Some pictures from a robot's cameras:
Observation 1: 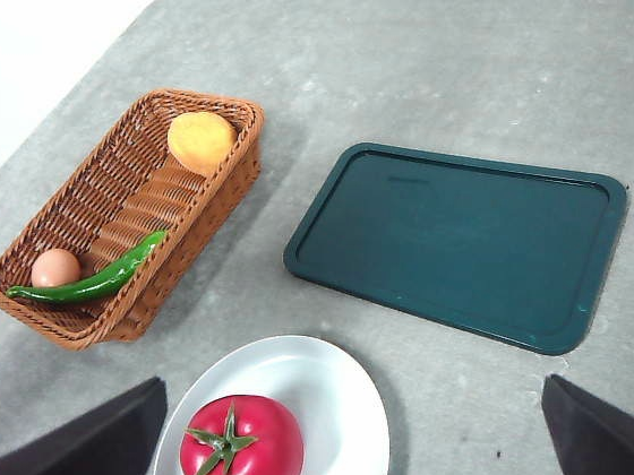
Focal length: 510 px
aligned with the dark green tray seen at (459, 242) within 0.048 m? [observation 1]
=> no
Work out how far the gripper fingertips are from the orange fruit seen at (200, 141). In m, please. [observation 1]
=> approximately 0.446 m
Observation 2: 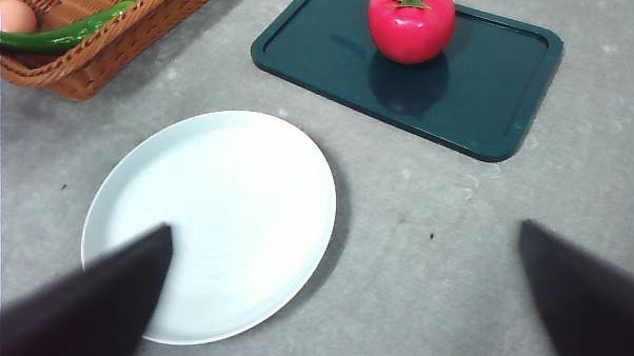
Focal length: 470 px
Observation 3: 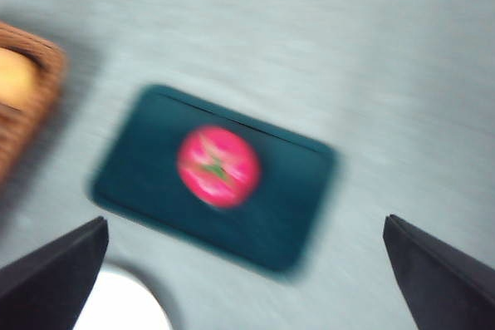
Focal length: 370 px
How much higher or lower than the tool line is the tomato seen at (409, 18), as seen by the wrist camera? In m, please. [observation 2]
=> 0.009 m up
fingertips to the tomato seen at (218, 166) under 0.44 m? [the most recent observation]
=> yes
